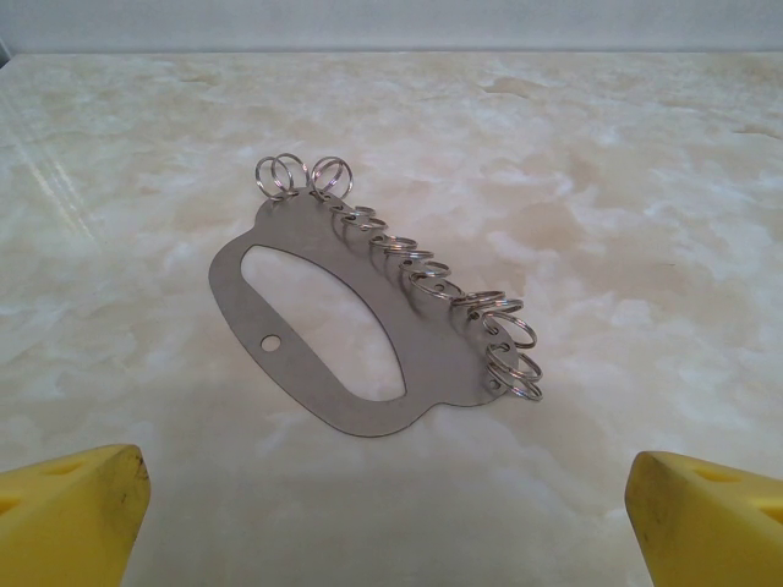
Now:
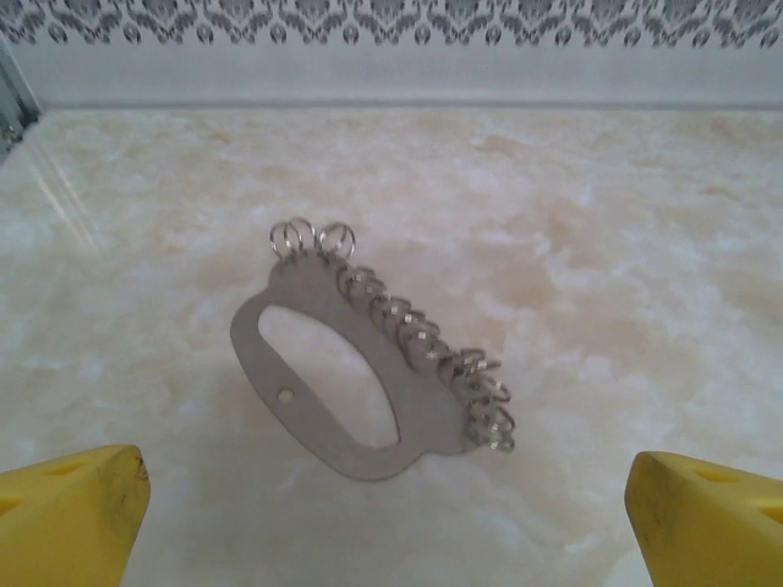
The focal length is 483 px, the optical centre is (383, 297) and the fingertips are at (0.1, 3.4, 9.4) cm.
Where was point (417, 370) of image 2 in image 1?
[424, 315]
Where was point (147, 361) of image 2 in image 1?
[112, 306]
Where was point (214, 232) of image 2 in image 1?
[194, 173]
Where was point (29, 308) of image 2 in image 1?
out of view
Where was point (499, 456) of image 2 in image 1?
[524, 409]
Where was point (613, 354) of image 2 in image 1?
[650, 297]
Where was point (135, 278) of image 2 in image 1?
[102, 220]
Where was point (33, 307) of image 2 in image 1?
out of view
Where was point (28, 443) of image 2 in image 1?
out of view
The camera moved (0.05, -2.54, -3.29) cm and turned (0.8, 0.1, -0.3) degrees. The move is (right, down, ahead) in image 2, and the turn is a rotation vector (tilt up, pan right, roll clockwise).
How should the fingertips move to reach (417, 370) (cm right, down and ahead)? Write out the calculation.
In image 1: (424, 315)
Lens distortion: small
Without the rotation = (424, 315) rotated by (-0.8, -0.1, 0.3) degrees = (423, 322)
Shift in y = 322 - 370 = -48 px
Pixels from centre = 322 - 297 = 25 px
Depth = (focal length * move down - pixels from centre * move ahead) / shift = (483 * (-2.54) - 25 * (-3.29)) / (-48) = (-1226.82 - (-82.25)) / (-48) = -1144.57 / (-48) = 23.8 cm
Right of the camera = (x - centre x) * depth / focal length = (417 - 383) * 23.8 / 483 = 1.7 cm
Down from the camera = (y - centre y) * depth / focal length = (370 - 297) * 23.8 / 483 = 3.6 cm
From the fingertips = (right, down, depth) - fingertips = (1.7, 3.6, 23.8) - (0.1, 3.4, 9.4) = (1.6, 0.2, 14.4) cm
Between the fingers? no
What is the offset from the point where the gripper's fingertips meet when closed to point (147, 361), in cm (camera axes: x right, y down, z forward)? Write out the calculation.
In image 1: (112, 306)
Lens distortion: small
Without the rotation = (112, 306) rotated by (-0.8, -0.1, 0.3) degrees = (111, 311)
Shift in y = 311 - 361 = -50 px
Pixels from centre = 311 - 297 = 14 px
Depth = (focal length * move down - pixels from centre * move ahead) / shift = (483 * (-2.54) - 14 * (-3.29)) / (-50) = (-1226.82 - (-46.06)) / (-50) = -1180.76 / (-50) = 23.6 cm
Right of the camera = (x - centre x) * depth / focal length = (147 - 383) * 23.6 / 483 = -11.5 cm
Down from the camera = (y - centre y) * depth / focal length = (361 - 297) * 23.6 / 483 = 3.1 cm
From the fingertips = (right, down, depth) - fingertips = (-11.5, 3.1, 23.6) - (0.1, 3.4, 9.4) = (-11.6, -0.3, 14.2) cm
Between the fingers? no
